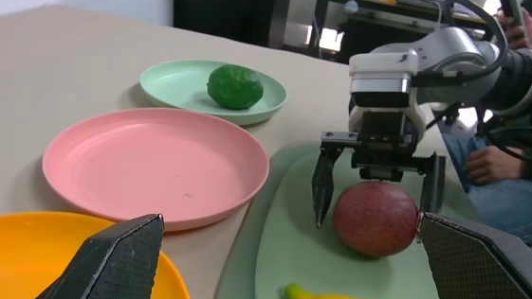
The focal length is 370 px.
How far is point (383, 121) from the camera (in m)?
0.305
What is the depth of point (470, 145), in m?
0.935
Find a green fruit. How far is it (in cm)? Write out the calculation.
Pixel: (235, 87)
Edge pixels: (208, 87), (262, 87)
Size in the image = 262 - 208 = 54 px
Actual size ≈ 6.9 cm
Depth = focal length · actual size / size in the image = 370 · 6.9 / 54 = 47.3 cm
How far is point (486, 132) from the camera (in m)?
0.414
